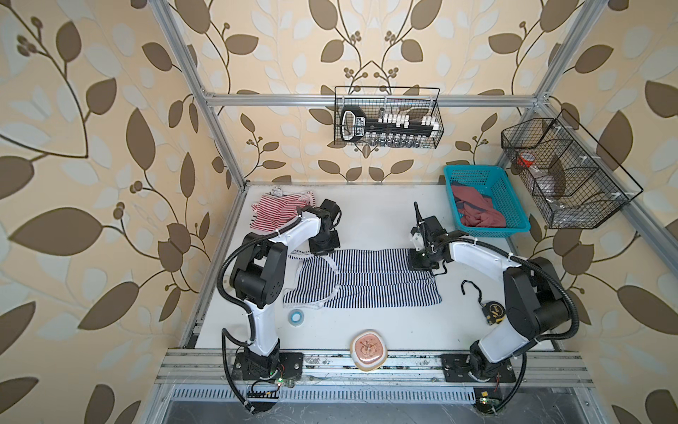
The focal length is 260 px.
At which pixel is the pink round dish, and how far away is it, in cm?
(369, 350), 76.0 cm
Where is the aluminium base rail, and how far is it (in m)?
(564, 369), 0.768 m
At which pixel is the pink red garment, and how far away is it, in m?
(471, 216), 1.058 m
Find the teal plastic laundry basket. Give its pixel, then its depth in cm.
(485, 196), 116.4 cm
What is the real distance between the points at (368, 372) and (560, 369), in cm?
56.7
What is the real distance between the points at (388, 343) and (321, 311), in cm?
23.2
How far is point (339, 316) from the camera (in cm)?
84.9
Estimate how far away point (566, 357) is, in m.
0.787
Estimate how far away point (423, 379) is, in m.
0.746
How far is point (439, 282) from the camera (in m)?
0.923
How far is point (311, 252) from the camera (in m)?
0.854
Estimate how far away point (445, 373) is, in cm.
74.5
